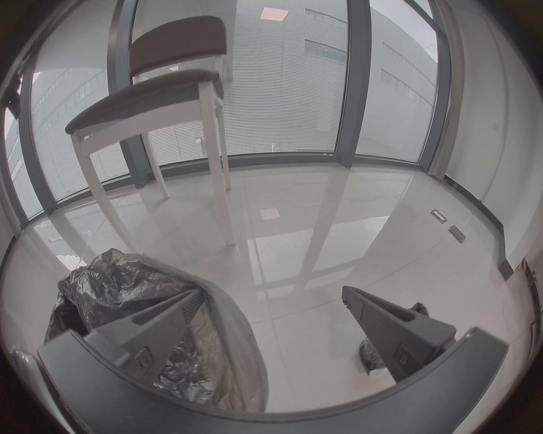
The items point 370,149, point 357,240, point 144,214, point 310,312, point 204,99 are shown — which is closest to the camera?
point 204,99

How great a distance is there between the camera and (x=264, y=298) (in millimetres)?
325

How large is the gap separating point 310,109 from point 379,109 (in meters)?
0.69

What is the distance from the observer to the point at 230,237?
1.398 feet

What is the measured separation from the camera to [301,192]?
2.336 feet

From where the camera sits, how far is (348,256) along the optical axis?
1.376 feet

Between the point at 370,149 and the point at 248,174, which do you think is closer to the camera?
the point at 248,174

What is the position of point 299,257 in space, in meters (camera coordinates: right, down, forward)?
(0.084, 0.120, 0.421)

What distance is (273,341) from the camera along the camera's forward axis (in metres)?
0.25

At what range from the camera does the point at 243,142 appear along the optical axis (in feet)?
3.04

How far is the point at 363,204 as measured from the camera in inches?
25.55

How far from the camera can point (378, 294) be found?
0.32 metres

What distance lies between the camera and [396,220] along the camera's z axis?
21.91 inches

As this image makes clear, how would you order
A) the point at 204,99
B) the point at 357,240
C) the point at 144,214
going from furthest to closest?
the point at 144,214 > the point at 357,240 > the point at 204,99

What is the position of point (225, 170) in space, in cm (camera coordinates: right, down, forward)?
(-21.7, -22.3, 66.6)

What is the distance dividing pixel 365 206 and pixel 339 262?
0.40 meters

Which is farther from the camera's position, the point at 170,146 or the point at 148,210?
the point at 170,146

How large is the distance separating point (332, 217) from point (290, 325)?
1.406 feet

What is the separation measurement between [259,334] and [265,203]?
0.48 m

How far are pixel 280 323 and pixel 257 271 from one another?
14.8 cm

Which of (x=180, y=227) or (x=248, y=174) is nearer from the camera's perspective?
(x=180, y=227)

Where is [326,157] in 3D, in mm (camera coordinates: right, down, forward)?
(429, -459, 1045)

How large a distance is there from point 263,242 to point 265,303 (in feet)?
0.64
